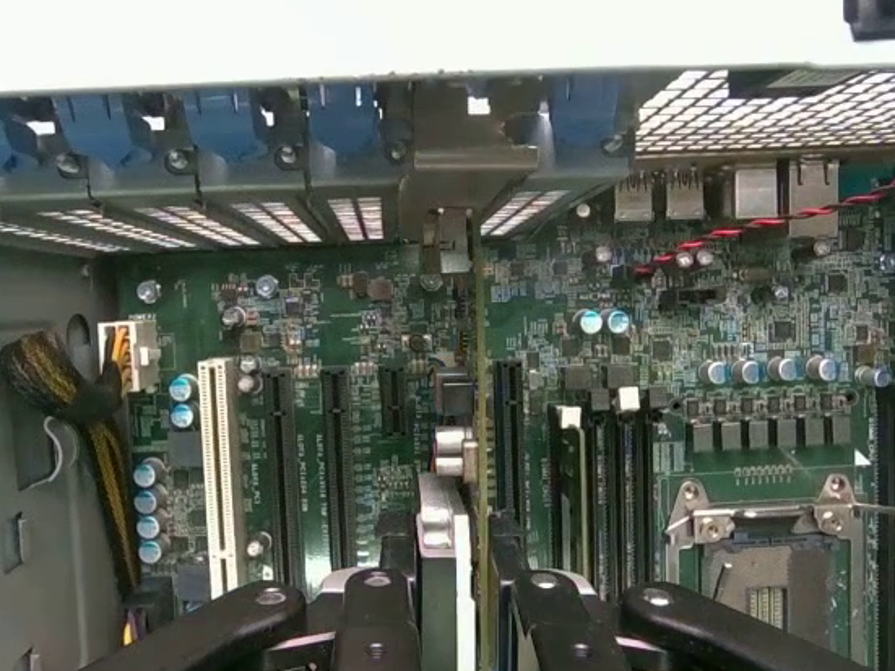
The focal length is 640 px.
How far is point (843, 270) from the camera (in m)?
0.234
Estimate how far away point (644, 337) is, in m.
0.232
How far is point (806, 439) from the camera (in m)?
0.229
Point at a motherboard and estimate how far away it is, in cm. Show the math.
Pixel: (683, 424)
Endpoints: (137, 393), (881, 432)
Apparent size = √((881 − 137)² + (432 − 393)²) = 745 px
True size ≈ 27.5 cm
Depth = focal length × true size / apparent size = 640 × 27.5 / 745 = 23.6 cm
